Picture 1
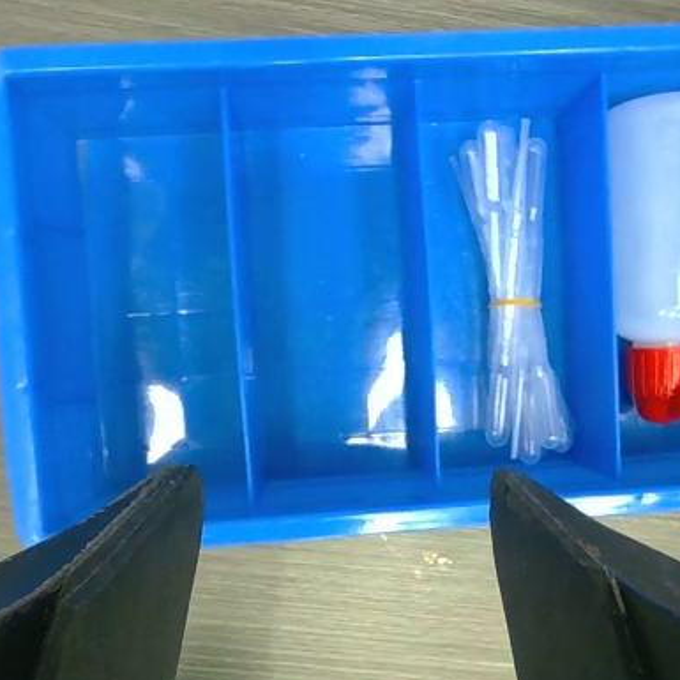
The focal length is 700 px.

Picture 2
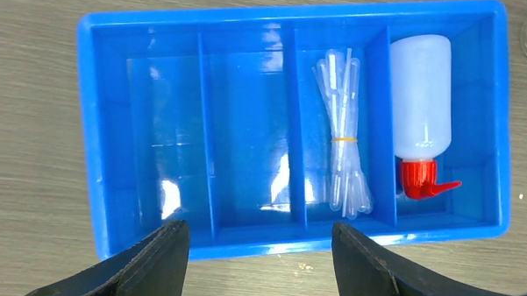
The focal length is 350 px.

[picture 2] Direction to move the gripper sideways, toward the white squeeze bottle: right.
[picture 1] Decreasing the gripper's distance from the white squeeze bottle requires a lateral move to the right.
